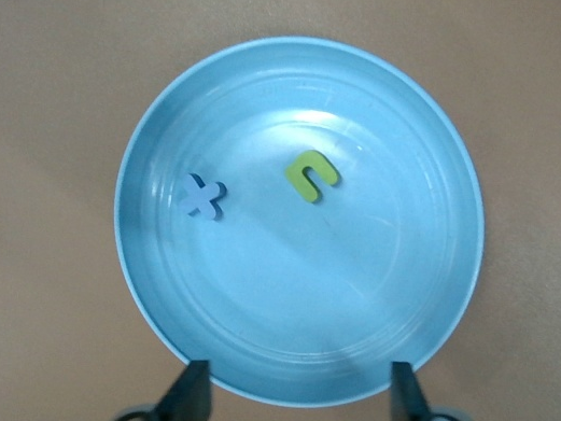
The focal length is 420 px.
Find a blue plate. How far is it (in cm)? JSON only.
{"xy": [302, 295], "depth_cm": 25.0}
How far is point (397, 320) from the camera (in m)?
0.239
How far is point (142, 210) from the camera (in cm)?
24.1
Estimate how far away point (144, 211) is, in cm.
24.2
